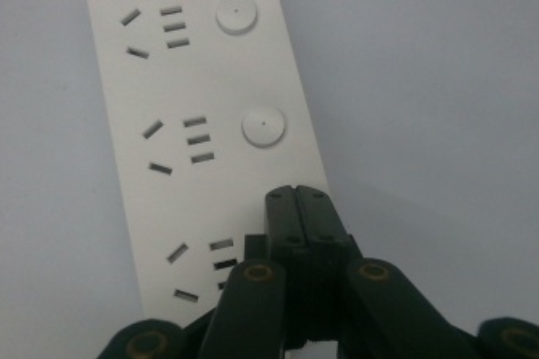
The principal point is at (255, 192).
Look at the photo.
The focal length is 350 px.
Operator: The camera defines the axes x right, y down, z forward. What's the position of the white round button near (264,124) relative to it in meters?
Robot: (0.003, -0.023, 0.117)
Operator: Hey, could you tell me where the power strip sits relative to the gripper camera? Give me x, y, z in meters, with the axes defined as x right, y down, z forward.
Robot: (-0.015, -0.022, 0.117)
